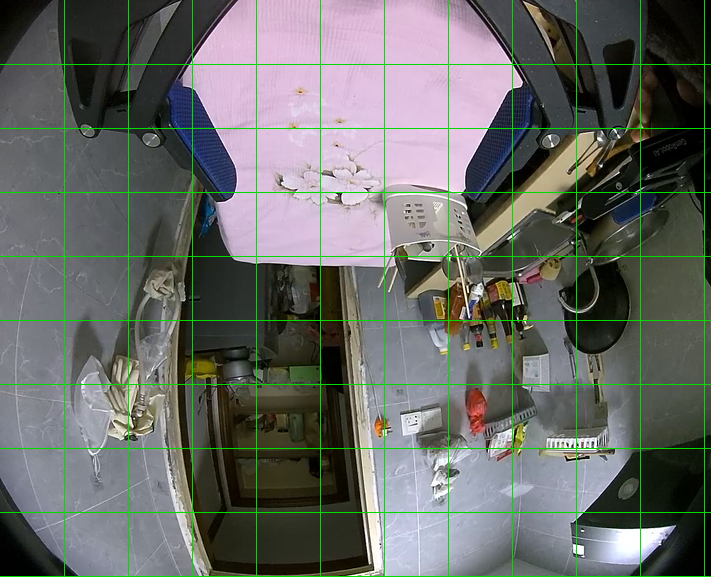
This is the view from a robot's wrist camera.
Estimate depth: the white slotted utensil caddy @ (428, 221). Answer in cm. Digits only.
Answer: 47.0
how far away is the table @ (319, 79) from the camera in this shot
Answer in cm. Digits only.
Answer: 27.7
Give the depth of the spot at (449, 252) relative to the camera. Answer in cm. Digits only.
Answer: 52.9
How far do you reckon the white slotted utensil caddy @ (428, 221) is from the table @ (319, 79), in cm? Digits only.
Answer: 30.2
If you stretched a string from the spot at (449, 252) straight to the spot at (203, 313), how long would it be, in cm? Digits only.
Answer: 123.8
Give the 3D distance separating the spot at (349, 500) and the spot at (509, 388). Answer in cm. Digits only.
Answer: 165.9
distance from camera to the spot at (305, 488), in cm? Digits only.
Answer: 176.8
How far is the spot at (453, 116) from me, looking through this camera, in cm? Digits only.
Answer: 34.0
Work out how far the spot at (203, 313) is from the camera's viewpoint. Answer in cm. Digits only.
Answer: 126.1
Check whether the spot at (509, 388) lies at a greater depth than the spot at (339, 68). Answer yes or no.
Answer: yes
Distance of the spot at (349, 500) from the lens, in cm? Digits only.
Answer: 170.1
